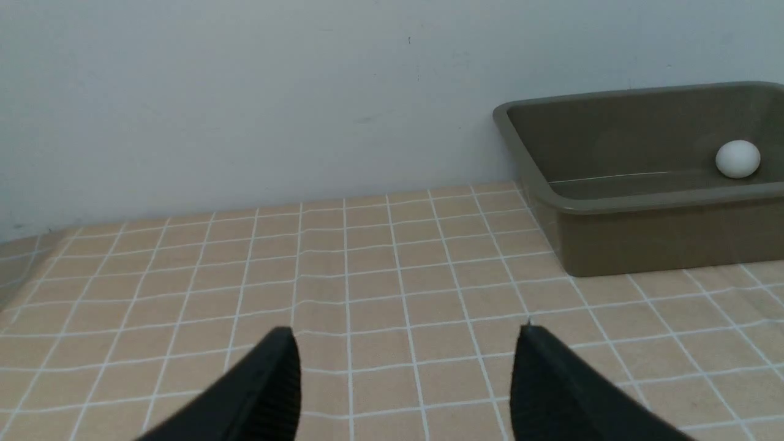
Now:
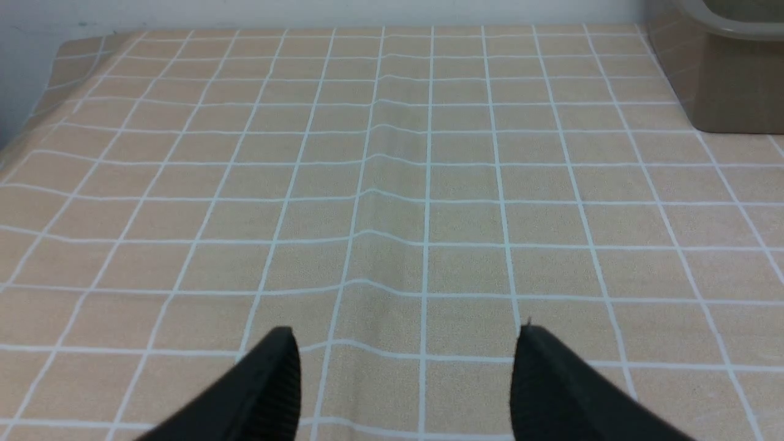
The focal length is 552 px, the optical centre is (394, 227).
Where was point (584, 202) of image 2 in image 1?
[483, 355]
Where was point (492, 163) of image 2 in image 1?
[404, 326]
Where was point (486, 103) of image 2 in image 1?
[395, 268]
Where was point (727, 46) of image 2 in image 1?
[573, 215]
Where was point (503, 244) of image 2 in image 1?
[418, 406]
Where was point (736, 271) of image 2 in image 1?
hidden
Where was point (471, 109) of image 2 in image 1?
[383, 275]
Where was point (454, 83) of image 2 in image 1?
[366, 252]
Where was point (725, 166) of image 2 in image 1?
[594, 307]
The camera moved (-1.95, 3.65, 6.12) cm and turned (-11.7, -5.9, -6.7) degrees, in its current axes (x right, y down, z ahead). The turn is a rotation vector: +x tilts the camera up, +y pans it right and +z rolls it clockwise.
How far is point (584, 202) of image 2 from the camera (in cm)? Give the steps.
Match in image 1: (483, 355)
Lens distortion: small
With the camera's turn undone = (483, 355) rotated by (11.7, 5.9, 6.7) degrees = (530, 254)
Parallax in x = 530 - 584 = -54 px
Pixels from centre = 530 - 394 = 136 px
Depth = (focal length * move right - pixels from centre * move ahead) / parallax = (552 * (-1.95) - 136 * 6.12) / (-54) = (-1076.4 - 832.32) / (-54) = -1908.72 / (-54) = 35.3 cm
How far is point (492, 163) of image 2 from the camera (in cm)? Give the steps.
Match in image 1: (404, 326)
Lens distortion: small
With the camera's turn undone = (404, 326) rotated by (11.7, 5.9, 6.7) degrees = (456, 216)
Parallax in y = 216 - 163 = 53 px
Pixels from centre = 216 - 227 = -11 px
Depth = (focal length * move down - pixels from centre * move ahead) / parallax = (552 * 3.65 - (-11) * 6.12) / 53 = (2014.8 - (-67.32)) / 53 = 2082.12 / 53 = 39.3 cm
